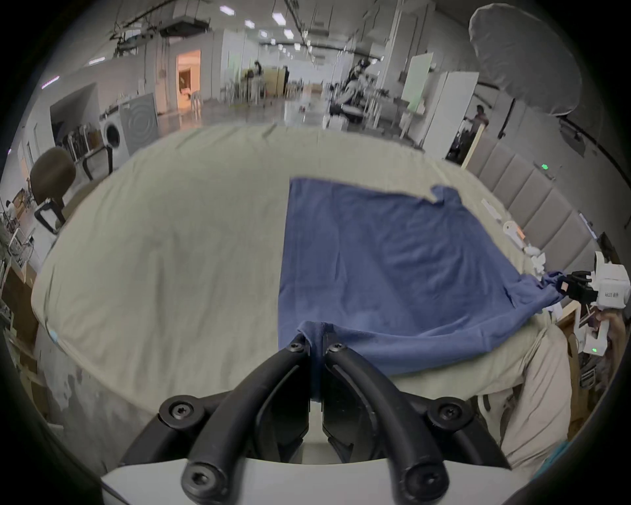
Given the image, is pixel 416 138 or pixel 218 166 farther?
pixel 416 138

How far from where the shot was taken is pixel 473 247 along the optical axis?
398 millimetres

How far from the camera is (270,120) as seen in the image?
2.844 meters

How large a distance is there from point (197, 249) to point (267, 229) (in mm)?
126

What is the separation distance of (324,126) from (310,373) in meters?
3.609

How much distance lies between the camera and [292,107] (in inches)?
156.54

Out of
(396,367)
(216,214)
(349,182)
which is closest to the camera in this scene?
(396,367)

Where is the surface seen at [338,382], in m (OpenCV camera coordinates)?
(0.010, 0.057, 0.070)

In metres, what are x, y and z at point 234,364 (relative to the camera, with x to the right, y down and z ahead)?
(-0.094, 0.129, 0.179)

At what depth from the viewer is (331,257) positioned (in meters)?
0.298

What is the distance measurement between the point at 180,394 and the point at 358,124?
14.259 ft

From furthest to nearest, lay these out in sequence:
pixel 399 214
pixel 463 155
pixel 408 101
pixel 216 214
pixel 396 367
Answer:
pixel 463 155, pixel 408 101, pixel 399 214, pixel 216 214, pixel 396 367

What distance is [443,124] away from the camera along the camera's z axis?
82.89 inches

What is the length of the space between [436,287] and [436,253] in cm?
9.3

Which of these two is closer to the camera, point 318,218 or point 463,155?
point 318,218

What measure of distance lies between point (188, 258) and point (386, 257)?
1.093 ft

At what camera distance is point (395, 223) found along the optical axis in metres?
0.387

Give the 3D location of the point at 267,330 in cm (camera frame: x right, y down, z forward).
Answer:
(-5.9, 9.5, 21.3)

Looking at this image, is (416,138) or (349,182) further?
(416,138)

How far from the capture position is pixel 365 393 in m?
0.055

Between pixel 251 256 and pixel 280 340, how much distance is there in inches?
5.33

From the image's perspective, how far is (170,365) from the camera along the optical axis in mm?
156

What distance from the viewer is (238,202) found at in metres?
0.358
